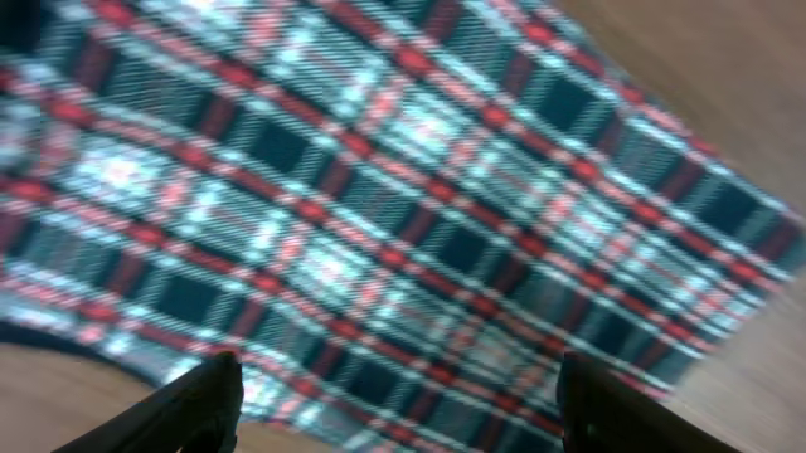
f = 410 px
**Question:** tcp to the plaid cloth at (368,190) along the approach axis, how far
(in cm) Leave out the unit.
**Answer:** 8.4

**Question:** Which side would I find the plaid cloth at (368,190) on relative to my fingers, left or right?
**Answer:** left

